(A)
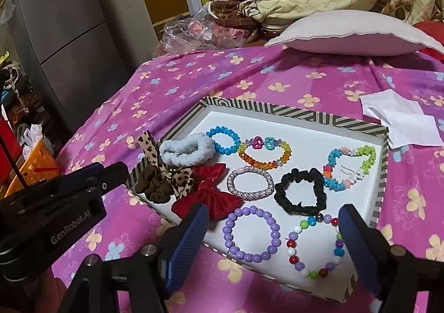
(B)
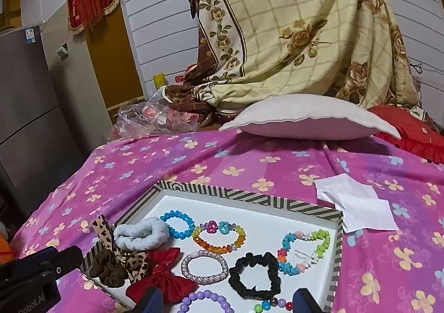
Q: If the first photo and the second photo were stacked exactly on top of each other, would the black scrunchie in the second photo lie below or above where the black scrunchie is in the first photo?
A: below
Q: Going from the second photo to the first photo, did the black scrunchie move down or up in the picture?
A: up
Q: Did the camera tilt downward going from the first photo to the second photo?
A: no
